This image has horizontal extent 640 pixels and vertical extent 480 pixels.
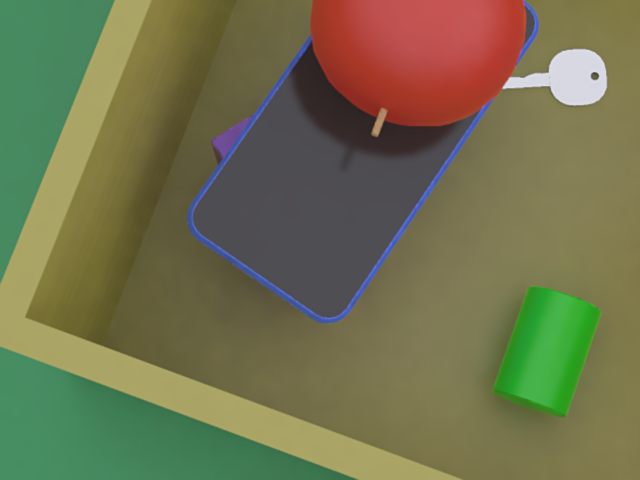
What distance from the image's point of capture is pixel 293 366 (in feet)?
2.08

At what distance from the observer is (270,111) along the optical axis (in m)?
0.57

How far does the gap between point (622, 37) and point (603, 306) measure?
0.12 m

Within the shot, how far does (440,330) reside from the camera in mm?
638

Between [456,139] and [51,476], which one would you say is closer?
[456,139]

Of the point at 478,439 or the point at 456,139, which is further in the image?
the point at 478,439

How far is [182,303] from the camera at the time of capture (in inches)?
25.14

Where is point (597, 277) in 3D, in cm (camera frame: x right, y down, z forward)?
(12.2, 1.6, 64.2)

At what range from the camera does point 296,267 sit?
0.56m

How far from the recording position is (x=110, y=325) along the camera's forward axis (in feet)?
2.09

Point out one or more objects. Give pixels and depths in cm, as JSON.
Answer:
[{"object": "key", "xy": [569, 78], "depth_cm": 65.2}]

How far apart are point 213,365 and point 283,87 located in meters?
0.14

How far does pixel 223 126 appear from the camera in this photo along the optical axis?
2.134 ft

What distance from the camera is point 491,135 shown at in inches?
25.62

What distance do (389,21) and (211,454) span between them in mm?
227

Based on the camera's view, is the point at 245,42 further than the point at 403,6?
Yes

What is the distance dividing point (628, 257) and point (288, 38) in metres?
0.18

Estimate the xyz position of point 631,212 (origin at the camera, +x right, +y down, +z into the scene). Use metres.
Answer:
(0.138, -0.012, 0.646)
